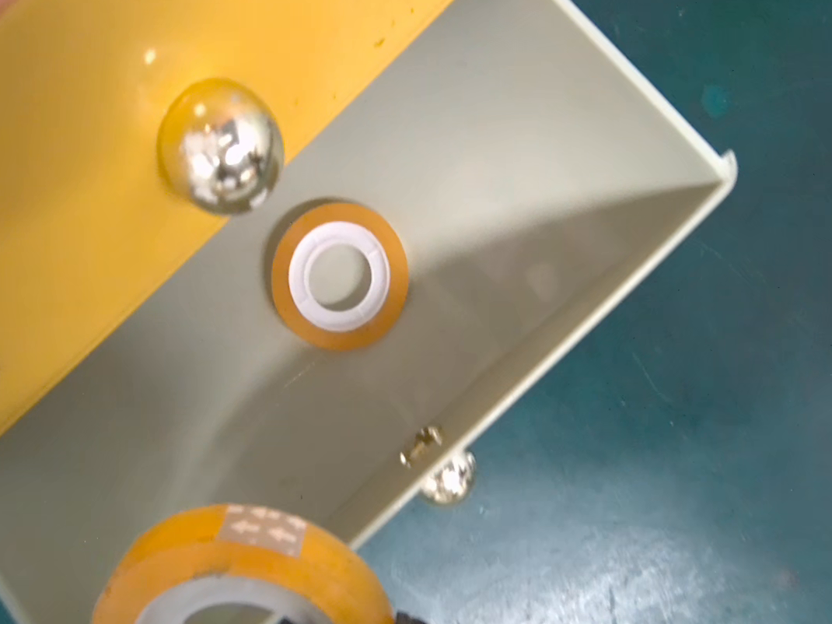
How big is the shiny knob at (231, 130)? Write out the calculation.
True size: about 2.1 cm
Edges: (190, 200), (254, 93)
Size in pixels = sqrt((254 - 190)^2 + (200 - 93)^2) = 125 px
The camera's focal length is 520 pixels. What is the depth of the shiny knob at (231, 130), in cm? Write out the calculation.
Depth = focal length * true size / size in pixels = 520 * 2.1 / 125 = 8.7 cm
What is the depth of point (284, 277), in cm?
21.2
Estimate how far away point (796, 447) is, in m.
0.220
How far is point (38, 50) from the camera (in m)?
0.067
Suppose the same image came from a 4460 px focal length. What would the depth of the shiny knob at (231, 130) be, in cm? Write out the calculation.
Depth = focal length * true size / size in pixels = 4460 * 2.1 / 125 = 74.9 cm
